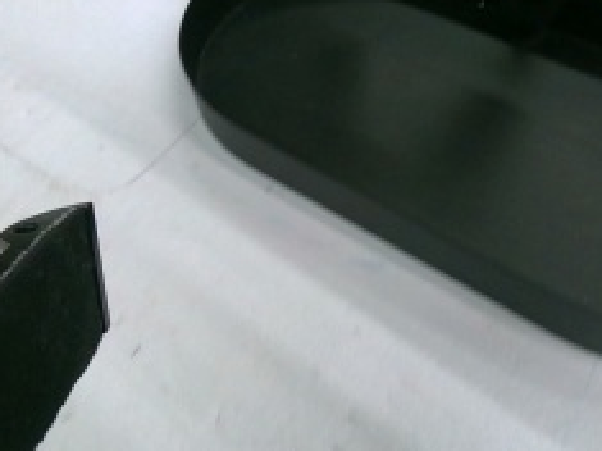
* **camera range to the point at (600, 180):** 235 millimeters
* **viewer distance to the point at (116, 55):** 300 millimeters
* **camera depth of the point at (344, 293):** 222 millimeters
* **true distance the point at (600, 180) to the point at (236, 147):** 158 millimeters
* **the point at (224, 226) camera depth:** 241 millimeters
